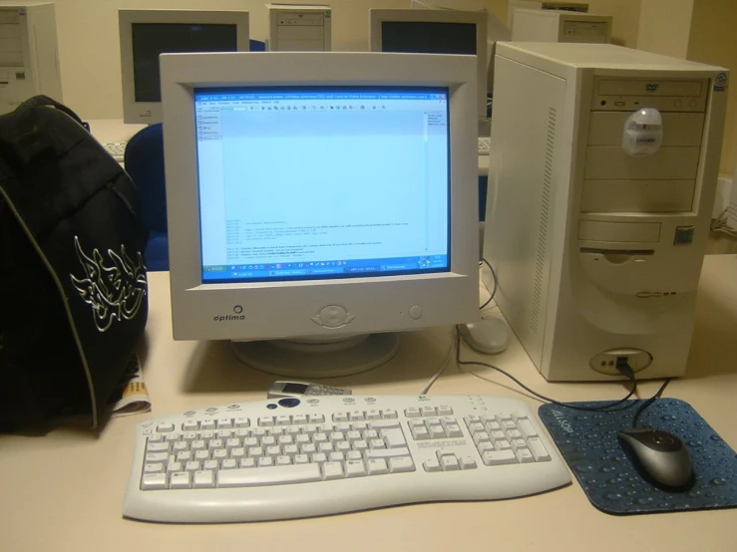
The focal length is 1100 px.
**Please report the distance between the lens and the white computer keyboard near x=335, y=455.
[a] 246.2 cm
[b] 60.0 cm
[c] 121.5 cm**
c

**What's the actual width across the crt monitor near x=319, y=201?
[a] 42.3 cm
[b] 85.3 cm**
a

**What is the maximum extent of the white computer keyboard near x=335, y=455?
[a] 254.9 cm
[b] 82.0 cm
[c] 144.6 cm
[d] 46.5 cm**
d

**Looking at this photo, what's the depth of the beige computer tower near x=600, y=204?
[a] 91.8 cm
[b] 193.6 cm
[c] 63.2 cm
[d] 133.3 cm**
d

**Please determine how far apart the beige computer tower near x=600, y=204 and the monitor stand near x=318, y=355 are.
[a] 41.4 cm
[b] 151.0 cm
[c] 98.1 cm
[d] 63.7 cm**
a

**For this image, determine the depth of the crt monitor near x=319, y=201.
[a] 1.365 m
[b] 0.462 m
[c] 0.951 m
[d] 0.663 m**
a

